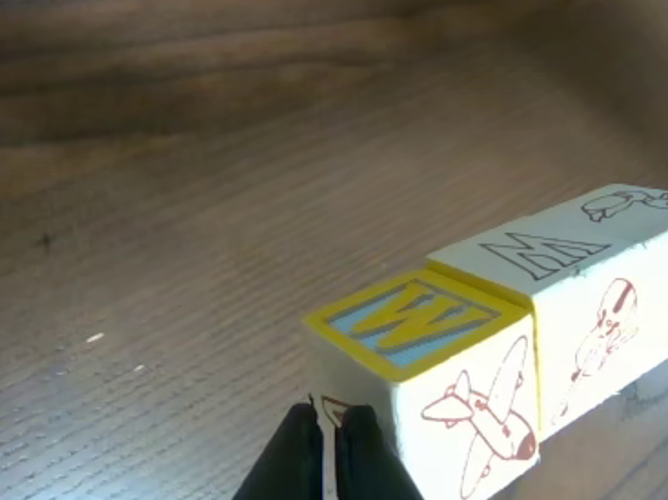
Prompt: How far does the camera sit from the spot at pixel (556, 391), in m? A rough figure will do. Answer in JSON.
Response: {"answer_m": 0.10}

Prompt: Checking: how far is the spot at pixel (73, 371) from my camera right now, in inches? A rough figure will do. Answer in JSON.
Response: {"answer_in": 7}

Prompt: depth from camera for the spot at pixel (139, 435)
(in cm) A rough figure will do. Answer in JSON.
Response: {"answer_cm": 20}

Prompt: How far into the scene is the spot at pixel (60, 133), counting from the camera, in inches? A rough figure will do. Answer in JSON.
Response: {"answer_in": 8}

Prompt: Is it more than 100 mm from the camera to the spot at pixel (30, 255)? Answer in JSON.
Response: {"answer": true}

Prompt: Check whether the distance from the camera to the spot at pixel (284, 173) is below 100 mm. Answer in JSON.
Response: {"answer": false}

